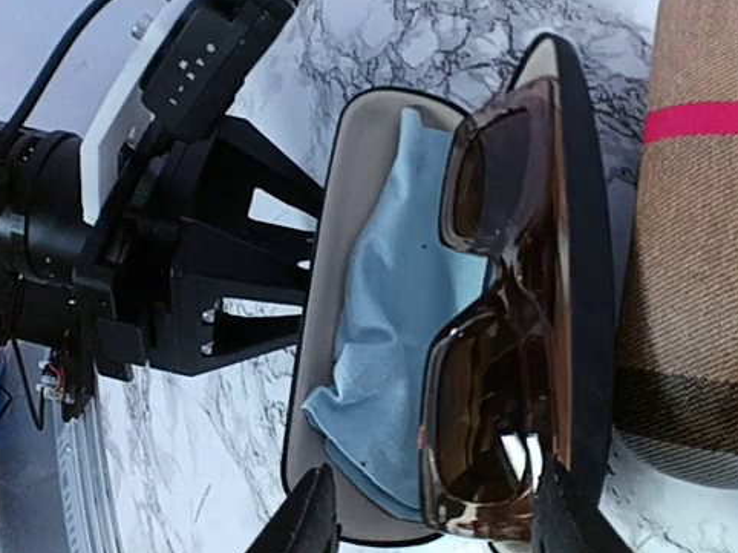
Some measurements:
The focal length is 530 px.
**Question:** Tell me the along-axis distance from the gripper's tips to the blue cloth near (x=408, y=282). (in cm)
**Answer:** approximately 8.5 cm

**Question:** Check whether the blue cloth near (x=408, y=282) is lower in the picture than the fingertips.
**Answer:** no

